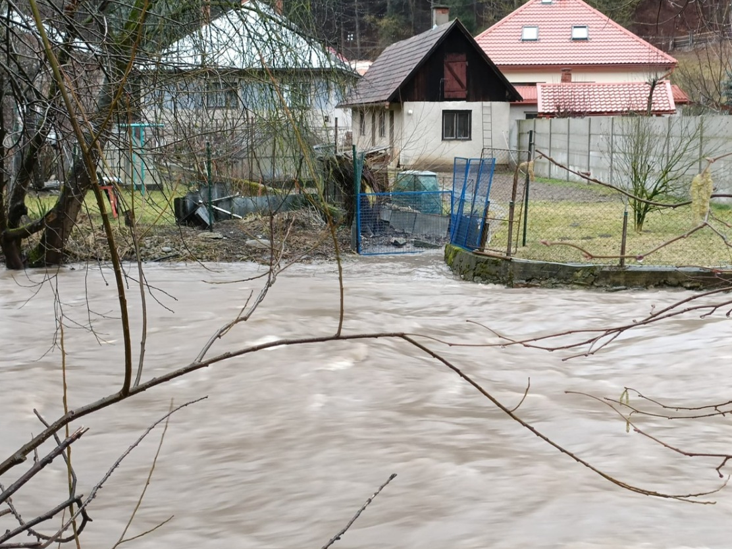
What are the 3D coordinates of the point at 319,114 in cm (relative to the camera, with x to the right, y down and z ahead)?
(-76, -261, 1460)

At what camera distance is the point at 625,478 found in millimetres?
5763

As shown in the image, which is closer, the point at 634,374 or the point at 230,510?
the point at 230,510

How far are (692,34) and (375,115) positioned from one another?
2828 cm

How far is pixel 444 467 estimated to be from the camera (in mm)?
5994

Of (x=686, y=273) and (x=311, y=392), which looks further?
(x=686, y=273)

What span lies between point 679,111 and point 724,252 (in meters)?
22.0

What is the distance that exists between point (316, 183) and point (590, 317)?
8.72 m

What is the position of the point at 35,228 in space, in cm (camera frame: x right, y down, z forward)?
(-488, -69, 1317)

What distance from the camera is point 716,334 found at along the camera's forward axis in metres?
9.32

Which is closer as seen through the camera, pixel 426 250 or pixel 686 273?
pixel 686 273

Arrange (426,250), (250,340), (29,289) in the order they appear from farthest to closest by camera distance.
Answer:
(426,250), (29,289), (250,340)

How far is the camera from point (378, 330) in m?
9.77

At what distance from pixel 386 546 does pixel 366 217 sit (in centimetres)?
1108

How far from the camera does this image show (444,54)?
103 feet

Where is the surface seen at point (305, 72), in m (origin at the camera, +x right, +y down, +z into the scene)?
(-0.76, -2.54, 11.23)

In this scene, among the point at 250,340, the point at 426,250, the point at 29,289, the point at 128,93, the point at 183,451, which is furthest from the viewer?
the point at 426,250

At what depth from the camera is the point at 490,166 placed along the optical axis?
44.5ft

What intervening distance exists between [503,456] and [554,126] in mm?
22998

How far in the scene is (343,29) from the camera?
523 inches

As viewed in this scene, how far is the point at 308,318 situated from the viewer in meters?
10.1

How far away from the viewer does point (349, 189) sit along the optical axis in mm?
15694

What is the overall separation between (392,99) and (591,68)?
42.6ft
